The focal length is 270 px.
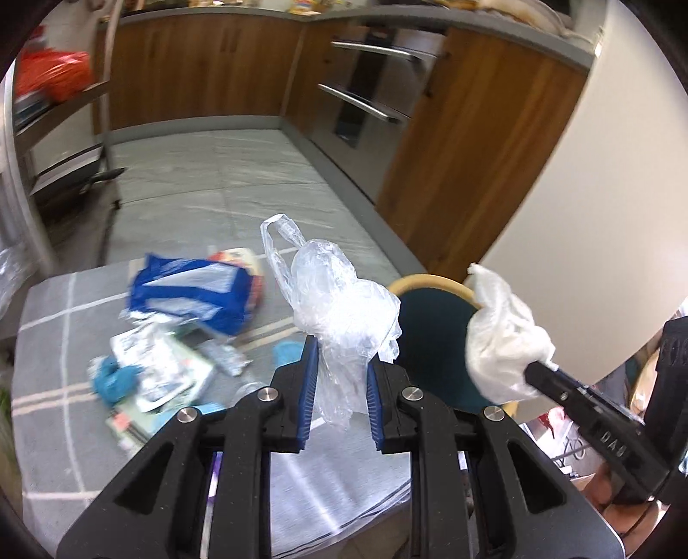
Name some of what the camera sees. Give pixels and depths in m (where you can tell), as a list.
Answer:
- crumpled clear plastic bag (339,301)
- blue-and-white packet (193,297): 0.266 m
- grey checked tablecloth (51,430)

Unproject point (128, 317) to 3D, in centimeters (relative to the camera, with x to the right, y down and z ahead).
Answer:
(-26.9, 4.5, 25.4)

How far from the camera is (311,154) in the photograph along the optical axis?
1.17 meters

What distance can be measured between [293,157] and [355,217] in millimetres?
541

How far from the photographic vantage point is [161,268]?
273 mm

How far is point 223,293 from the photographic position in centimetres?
26.1

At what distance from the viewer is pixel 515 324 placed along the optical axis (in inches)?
6.88

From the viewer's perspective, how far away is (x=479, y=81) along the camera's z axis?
0.41m

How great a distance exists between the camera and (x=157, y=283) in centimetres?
25.5

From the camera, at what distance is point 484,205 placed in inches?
19.93

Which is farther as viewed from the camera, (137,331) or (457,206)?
(457,206)

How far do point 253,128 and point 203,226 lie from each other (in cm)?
101.8

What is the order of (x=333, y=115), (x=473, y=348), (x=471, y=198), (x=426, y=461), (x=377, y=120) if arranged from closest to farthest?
(x=426, y=461) < (x=473, y=348) < (x=471, y=198) < (x=377, y=120) < (x=333, y=115)

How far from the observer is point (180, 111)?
1.04m

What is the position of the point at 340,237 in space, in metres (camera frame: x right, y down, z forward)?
(0.000, -0.148, 0.860)

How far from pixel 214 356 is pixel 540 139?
0.64 metres

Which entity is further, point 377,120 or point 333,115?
point 333,115

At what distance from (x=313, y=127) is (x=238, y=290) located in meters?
1.10
